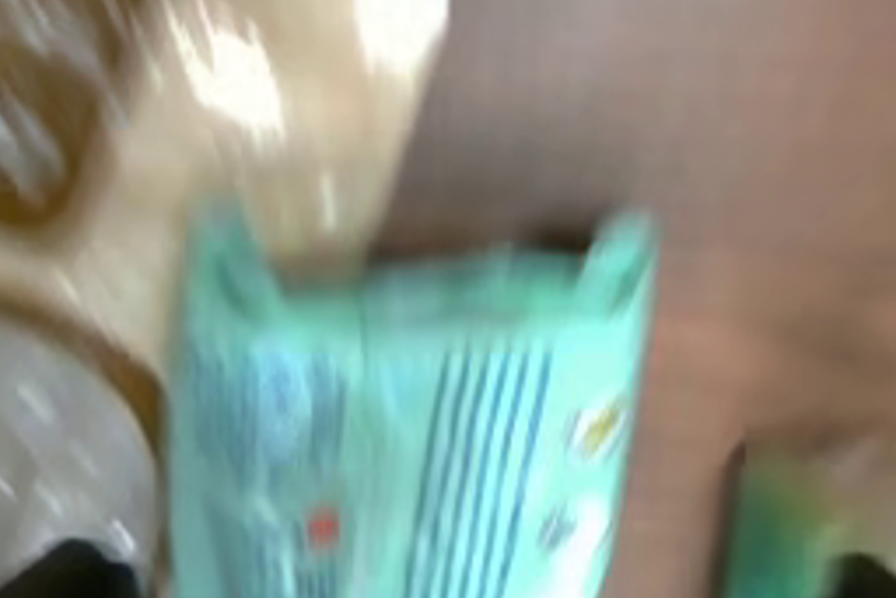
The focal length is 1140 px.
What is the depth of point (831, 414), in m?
0.22
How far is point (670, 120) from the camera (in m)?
0.20
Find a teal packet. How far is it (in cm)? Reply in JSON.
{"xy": [400, 403], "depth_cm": 17.2}
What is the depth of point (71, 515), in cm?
18.5
